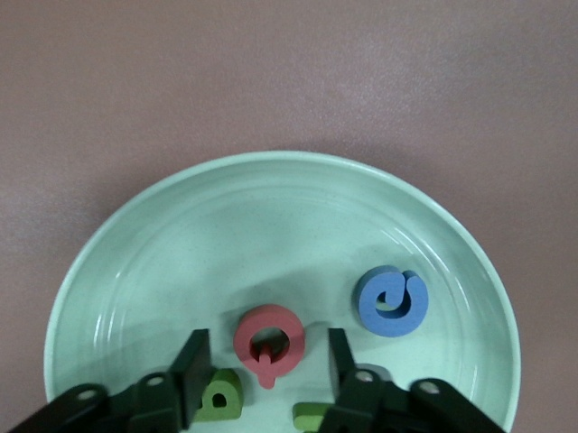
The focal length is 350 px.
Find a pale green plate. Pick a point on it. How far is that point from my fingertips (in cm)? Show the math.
Where the fingertips would meet: at (268, 345), depth: about 16.4 cm
Pale green plate: at (237, 234), depth: about 15.5 cm
Forward = object depth - fingertip depth = 15.5 - 16.4 = -0.9 cm
Right of the fingertips: about -1.3 cm
Down from the fingertips: about -5.3 cm
Distance = sqrt(forward^2 + right^2 + down^2) = sqrt((-0.9)^2 + (-1.3)^2 + (-5.3)^2) = 5.5 cm
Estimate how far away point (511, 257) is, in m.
0.160
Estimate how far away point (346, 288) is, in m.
0.160
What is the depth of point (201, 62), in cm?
14.6
